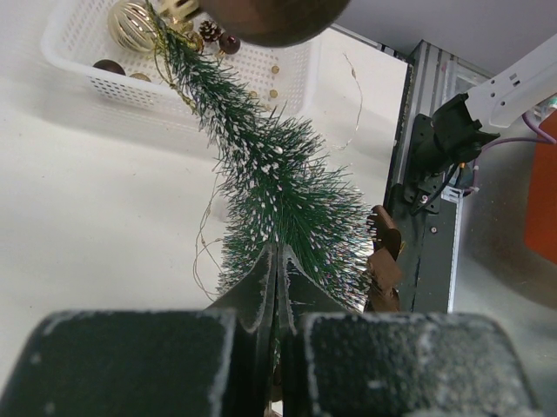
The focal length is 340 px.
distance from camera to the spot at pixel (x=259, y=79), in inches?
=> Roughly 23.5 inches.
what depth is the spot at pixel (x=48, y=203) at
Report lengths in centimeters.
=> Roughly 45.1 centimeters.
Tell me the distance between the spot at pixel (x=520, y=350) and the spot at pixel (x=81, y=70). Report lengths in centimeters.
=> Roughly 75.0 centimeters.
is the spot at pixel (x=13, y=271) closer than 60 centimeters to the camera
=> Yes.
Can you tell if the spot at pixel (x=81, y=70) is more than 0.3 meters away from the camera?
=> Yes.
